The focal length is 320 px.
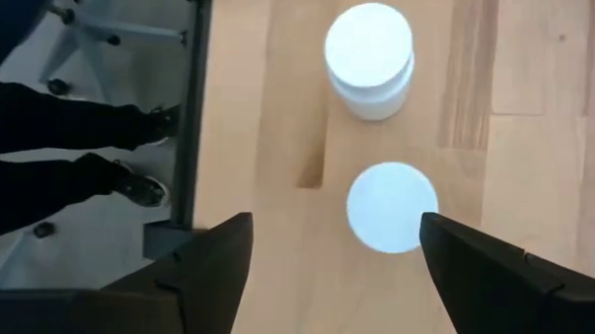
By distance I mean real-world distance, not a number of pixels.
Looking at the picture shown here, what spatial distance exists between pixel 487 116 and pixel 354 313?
14.1cm

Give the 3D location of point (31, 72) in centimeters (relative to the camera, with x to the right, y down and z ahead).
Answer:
(-103.8, -36.9, 125.8)

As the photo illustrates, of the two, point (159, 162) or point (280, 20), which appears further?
point (159, 162)

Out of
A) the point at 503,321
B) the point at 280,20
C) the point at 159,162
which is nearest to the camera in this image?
the point at 503,321

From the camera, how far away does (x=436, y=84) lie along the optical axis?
0.612 feet

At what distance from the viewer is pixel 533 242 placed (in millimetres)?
170

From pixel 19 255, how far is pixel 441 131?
166.2cm

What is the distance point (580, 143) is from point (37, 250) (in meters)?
1.63

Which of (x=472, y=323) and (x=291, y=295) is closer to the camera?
(x=472, y=323)

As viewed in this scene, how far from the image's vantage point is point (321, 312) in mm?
201

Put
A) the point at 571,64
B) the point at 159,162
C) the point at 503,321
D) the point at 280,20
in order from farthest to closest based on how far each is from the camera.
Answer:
the point at 159,162 > the point at 280,20 > the point at 571,64 > the point at 503,321

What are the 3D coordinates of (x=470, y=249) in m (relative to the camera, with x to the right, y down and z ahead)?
(0.043, 0.020, 0.077)

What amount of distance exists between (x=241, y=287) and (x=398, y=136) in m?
0.14

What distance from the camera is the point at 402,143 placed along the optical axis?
19.1 cm

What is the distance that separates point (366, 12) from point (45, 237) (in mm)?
1538

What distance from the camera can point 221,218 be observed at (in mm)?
224

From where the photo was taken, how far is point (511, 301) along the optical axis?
0.07m

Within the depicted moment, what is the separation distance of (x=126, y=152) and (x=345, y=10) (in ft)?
4.01

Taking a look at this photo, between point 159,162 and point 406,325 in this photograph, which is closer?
point 406,325

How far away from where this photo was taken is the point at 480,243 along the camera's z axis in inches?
3.07

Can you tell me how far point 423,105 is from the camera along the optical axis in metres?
0.19

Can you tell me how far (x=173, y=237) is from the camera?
0.722 ft

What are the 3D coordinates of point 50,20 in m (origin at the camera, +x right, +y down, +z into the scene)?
(-0.941, -0.561, 1.232)
